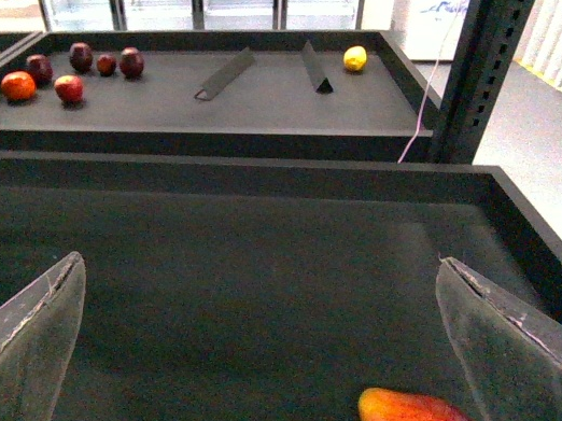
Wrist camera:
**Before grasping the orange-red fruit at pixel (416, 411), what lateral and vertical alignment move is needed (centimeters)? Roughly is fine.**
18 to the right; 35 down

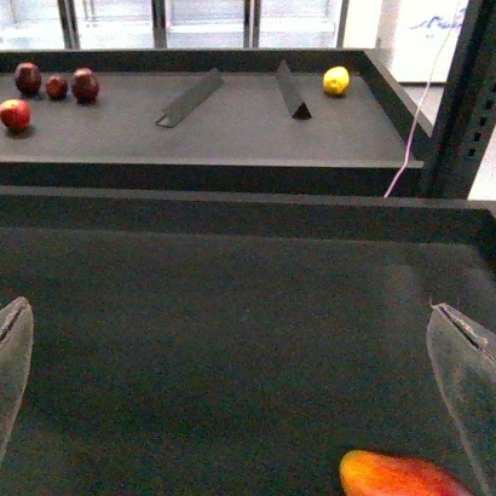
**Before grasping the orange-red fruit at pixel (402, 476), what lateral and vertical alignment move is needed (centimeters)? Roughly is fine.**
18 to the right; 35 down

